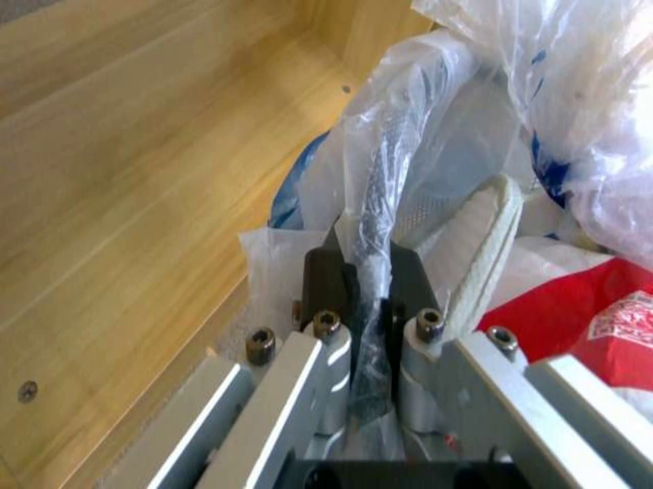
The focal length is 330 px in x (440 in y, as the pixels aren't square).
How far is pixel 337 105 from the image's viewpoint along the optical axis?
519mm

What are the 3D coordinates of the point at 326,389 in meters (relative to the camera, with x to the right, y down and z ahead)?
(0.000, 0.030, 0.092)

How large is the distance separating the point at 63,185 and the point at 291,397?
0.410 m

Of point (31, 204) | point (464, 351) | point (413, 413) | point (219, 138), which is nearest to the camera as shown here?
point (464, 351)

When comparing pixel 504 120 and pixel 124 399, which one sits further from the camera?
pixel 124 399

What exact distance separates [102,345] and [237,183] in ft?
0.649

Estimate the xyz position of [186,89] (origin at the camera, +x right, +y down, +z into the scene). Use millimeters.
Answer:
(-191, -162, 451)

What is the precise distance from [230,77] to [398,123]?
410 millimetres

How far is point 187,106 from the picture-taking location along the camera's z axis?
442 millimetres

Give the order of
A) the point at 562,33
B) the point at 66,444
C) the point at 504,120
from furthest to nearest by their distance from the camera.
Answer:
the point at 66,444
the point at 504,120
the point at 562,33

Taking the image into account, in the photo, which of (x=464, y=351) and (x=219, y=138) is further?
(x=219, y=138)

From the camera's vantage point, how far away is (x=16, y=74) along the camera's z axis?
0.389m

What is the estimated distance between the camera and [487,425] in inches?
2.95

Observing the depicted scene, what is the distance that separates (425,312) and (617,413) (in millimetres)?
48

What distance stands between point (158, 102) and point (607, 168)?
0.463m

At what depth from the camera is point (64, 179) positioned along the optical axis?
36.4cm

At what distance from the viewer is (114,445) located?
0.311 meters

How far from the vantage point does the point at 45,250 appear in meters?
0.334

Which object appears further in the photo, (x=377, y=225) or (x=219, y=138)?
(x=219, y=138)

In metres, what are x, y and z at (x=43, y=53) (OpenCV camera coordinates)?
(-0.351, -0.182, 0.408)

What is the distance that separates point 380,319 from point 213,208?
33.0 centimetres

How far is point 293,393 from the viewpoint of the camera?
7.5 cm

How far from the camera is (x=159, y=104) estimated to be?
1.416 ft
